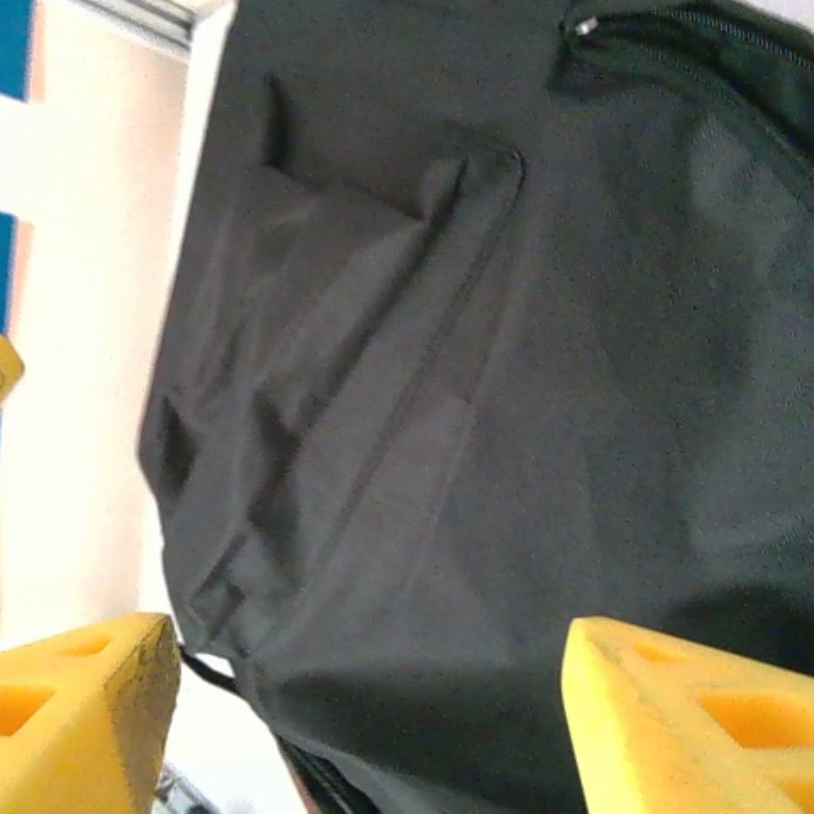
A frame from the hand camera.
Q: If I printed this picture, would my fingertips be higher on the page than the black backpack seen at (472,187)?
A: No.
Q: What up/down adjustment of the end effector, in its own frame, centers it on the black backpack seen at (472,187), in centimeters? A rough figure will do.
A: 4cm up.
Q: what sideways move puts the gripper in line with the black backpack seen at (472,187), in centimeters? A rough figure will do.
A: 4cm to the right.
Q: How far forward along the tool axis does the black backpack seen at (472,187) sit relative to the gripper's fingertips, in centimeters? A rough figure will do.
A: Approximately 18cm.
